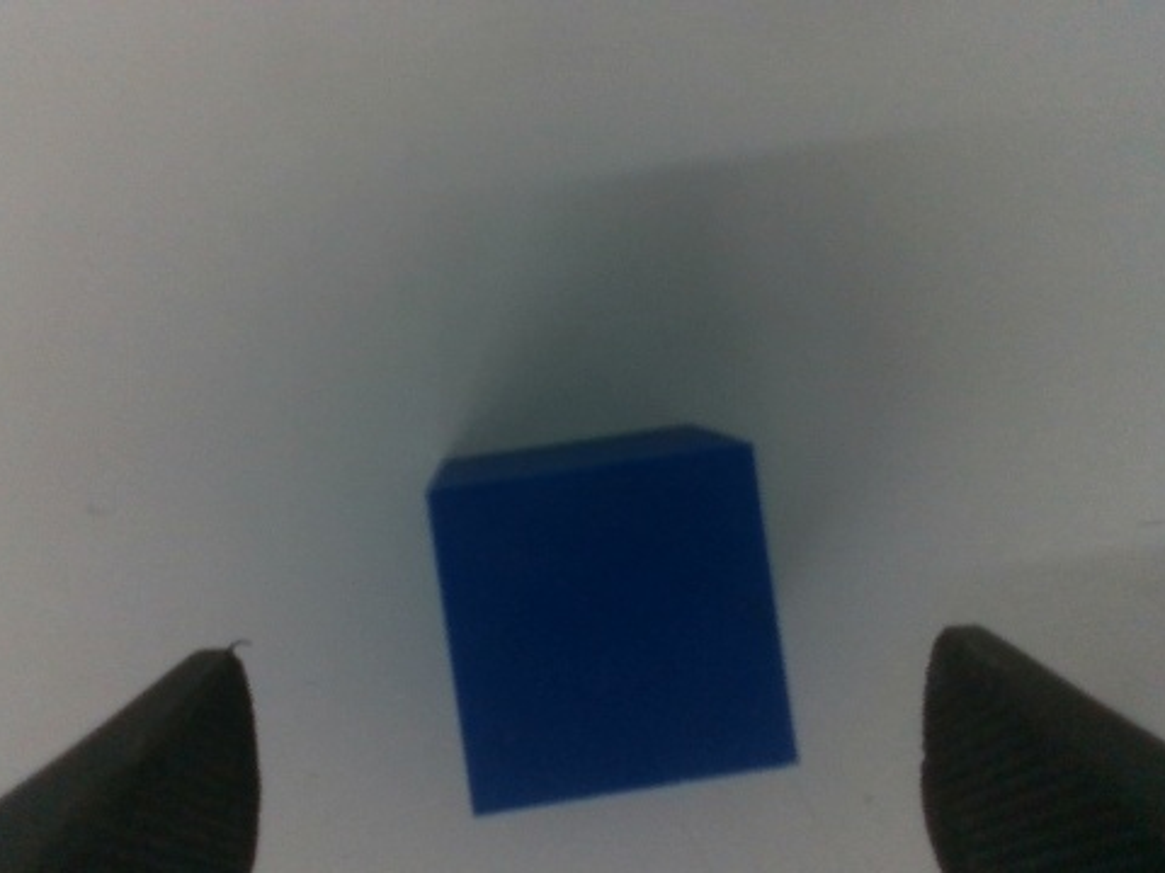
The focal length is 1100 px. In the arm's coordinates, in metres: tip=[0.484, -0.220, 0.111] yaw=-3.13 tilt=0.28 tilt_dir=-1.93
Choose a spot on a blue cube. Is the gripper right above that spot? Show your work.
Blue cube: at (610, 614)
Going straight down, the gripper lands at: (555, 630)
Offset right in the picture ≈ 0.008 m
Offset up in the picture ≈ 0.002 m
Picture right, in the arm's axes = (cos(yaw), sin(yaw)) = (cos(-3.13), sin(-3.13)) = (-1.000, -0.012)
Picture up, in the arm's axes = (-sin(yaw), cos(yaw)) = (0.012, -1.000)
Move = offset right · picture right + offset up · picture up = 0.008 · (-1.000, -0.012) + 0.002 · (0.012, -1.000) = (-0.008, -0.002) m
New position = tip + move = (0.484, -0.220) + (-0.008, -0.002) = (0.476, -0.222) m
Length of the move = √((-0.008)² + (-0.002)²) = 0.008 m
Lined up (within 0.02 m)? 0.008 < 0.02, so yes
